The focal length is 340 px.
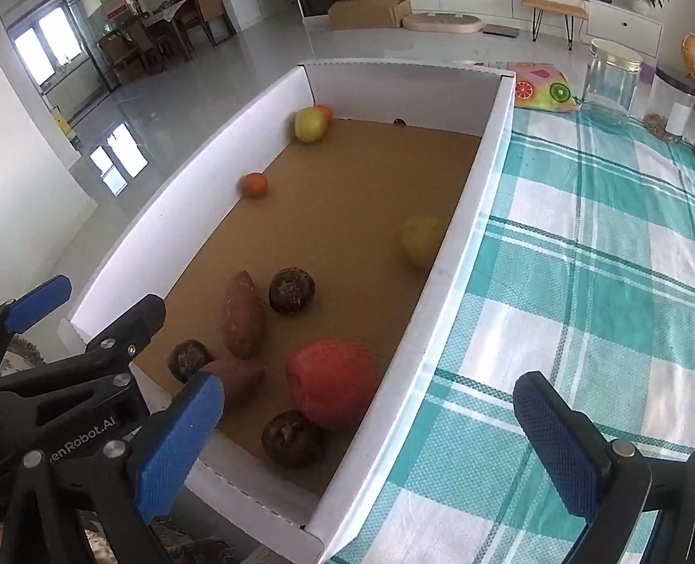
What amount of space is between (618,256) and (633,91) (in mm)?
303

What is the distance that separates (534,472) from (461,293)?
166mm

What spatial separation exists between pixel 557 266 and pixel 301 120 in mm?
368

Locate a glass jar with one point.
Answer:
(613,81)

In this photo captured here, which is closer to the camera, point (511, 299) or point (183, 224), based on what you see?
point (511, 299)

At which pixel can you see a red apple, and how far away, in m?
[331, 382], 0.214 m

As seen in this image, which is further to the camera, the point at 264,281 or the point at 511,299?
the point at 264,281

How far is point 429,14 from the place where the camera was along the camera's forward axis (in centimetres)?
205.3

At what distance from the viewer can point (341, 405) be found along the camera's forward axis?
215 millimetres

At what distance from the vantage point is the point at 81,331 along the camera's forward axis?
258 mm

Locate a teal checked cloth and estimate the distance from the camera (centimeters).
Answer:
(641, 282), 25.2 centimeters

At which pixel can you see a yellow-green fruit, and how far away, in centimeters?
[310, 124], 43.2 centimeters

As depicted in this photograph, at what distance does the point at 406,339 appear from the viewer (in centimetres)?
18.0

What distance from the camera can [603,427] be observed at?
0.201 meters

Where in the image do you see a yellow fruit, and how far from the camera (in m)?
(420, 240), 0.281 m

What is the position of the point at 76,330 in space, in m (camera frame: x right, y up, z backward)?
(-0.259, -0.047, -0.249)

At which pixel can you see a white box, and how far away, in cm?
[451, 249], 20.5 cm

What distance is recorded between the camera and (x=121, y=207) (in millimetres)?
1600

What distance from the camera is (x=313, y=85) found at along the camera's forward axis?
0.451 meters

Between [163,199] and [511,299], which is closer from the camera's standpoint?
[511,299]

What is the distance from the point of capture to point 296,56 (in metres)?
2.135

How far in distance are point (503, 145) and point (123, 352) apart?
357mm

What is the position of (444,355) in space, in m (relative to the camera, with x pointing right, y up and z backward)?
(0.079, -0.060, -0.270)
